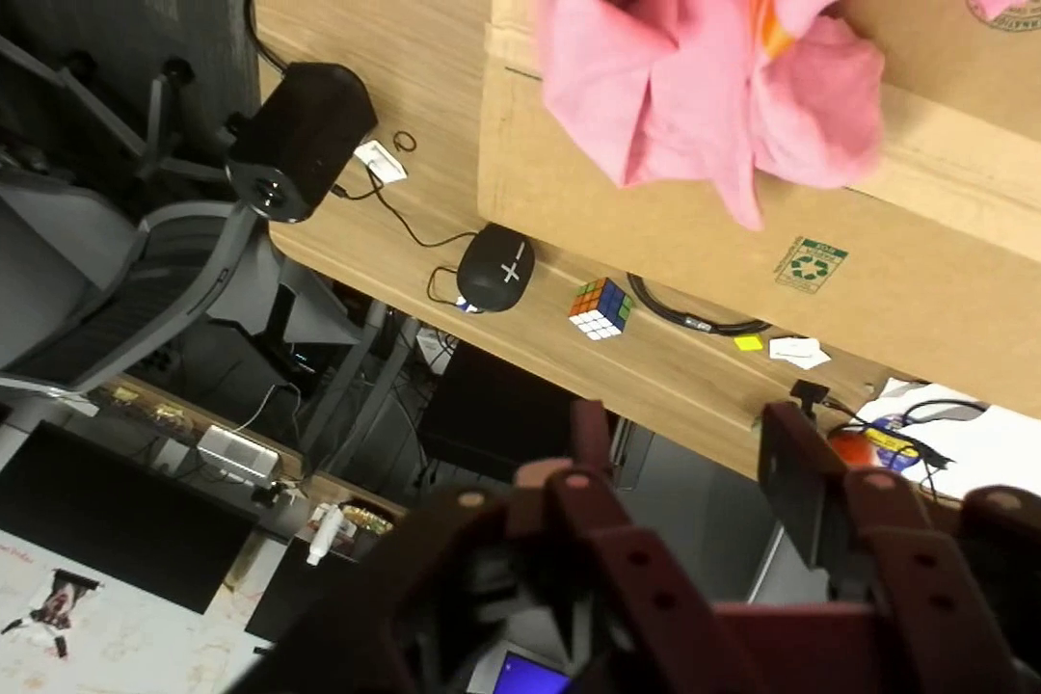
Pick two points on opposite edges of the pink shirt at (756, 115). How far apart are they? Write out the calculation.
Real size ≈ 16.5 cm
Edges: (552, 115), (881, 115)
Size in pixels = 881 - 552 = 329 px
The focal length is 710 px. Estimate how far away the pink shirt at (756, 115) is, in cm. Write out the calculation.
Distance = focal length · real size / size in pixels = 710 · 16.5 / 329 = 35.6 cm
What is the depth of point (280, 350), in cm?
184.0
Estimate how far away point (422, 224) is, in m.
1.033
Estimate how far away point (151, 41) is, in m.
2.068
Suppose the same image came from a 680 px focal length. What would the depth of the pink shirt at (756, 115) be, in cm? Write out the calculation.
Distance = focal length · real size / size in pixels = 680 · 16.5 / 329 = 34.1 cm
